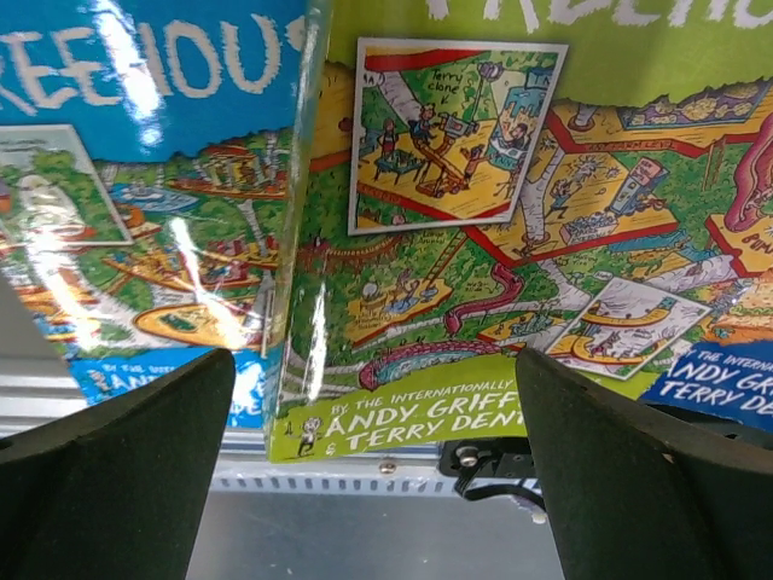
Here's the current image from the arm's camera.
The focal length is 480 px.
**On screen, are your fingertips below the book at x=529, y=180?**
yes

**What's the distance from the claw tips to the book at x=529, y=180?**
7.3 cm

